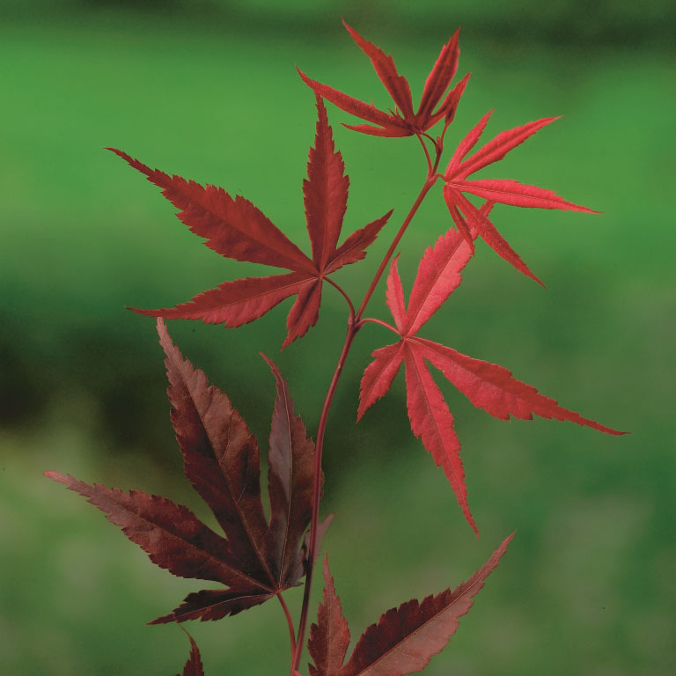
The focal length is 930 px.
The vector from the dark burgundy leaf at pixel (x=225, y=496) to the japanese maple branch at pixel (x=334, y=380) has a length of 3.8cm.
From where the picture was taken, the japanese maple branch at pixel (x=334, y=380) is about 21.0cm away.
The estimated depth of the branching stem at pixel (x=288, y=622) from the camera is 22.3cm.
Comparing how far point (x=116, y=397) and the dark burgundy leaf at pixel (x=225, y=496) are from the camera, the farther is point (x=116, y=397).
